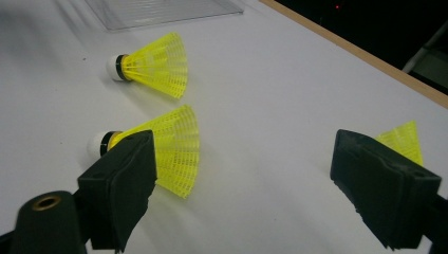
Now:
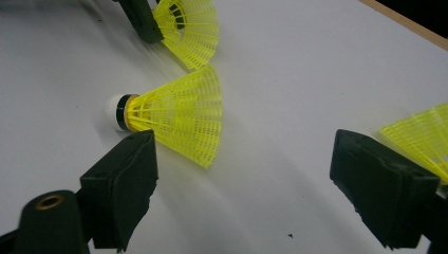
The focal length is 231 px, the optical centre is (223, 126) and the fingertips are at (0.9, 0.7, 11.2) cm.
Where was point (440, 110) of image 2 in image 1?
[400, 131]
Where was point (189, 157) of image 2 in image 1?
[168, 188]
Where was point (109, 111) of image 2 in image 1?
[93, 148]
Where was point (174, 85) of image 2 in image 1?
[155, 122]
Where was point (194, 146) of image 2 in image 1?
[174, 177]
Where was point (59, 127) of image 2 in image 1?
[43, 164]
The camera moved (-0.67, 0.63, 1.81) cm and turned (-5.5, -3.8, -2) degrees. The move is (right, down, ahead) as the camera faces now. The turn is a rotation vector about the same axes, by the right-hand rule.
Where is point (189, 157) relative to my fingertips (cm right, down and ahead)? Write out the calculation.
Same point in image 1: (168, 188)
Lens distortion: small
Without the rotation = (168, 188) rotated by (5.5, 3.8, 2) degrees = (183, 162)
Parallax in x = 183 - 189 = -6 px, too small to triangulate
Estimated depth ≈ 15.4 cm
Right of the camera = (x - centre x) · depth / focal length = (189 - 223) · 15.4 / 231 = -2.3 cm
Down from the camera = (y - centre y) · depth / focal length = (157 - 126) · 15.4 / 231 = 2.1 cm
From the fingertips = (right, down, depth) - fingertips = (-2.3, 2.1, 15.4) - (0.9, 0.7, 11.2) = (-3.2, 1.4, 4.2) cm
Is that point where the fingertips would close? no
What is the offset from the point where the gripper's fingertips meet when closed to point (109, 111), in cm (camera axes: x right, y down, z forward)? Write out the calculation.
Same point in image 1: (93, 148)
Lens distortion: small
Without the rotation = (93, 148) rotated by (5.5, 3.8, 2) degrees = (113, 121)
Parallax in y = 121 - 111 = 10 px
Pixels from centre = 121 - 126 = -5 px
Depth = (focal length · move down - pixels from centre · move ahead) / parallax = (231 · 0.63 - (-5) · 1.81) / 10 = (145.53 - (-9.05)) / 10 = 154.58 / 10 = 15.5 cm
Right of the camera = (x - centre x) · depth / focal length = (109 - 223) · 15.5 / 231 = -7.6 cm
Down from the camera = (y - centre y) · depth / focal length = (111 - 126) · 15.5 / 231 = -1.0 cm
From the fingertips = (right, down, depth) - fingertips = (-7.6, -1.0, 15.5) - (0.9, 0.7, 11.2) = (-8.5, -1.7, 4.3) cm
Is that point where the fingertips would close? no
